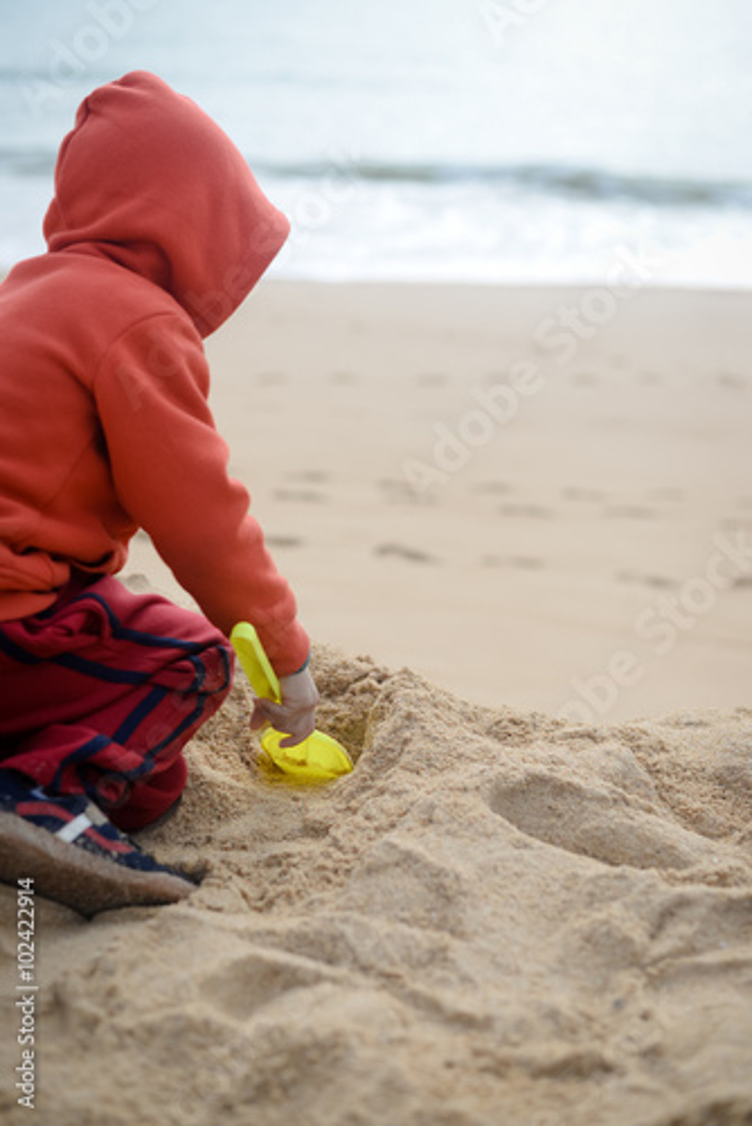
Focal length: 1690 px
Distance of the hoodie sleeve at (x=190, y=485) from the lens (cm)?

Approximately 142.7 cm

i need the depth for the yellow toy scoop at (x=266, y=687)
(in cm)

Approximately 151.7 cm

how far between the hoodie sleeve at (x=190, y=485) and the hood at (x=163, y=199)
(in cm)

Approximately 25.5 cm

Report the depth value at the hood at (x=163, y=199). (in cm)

Approximately 146.9 cm

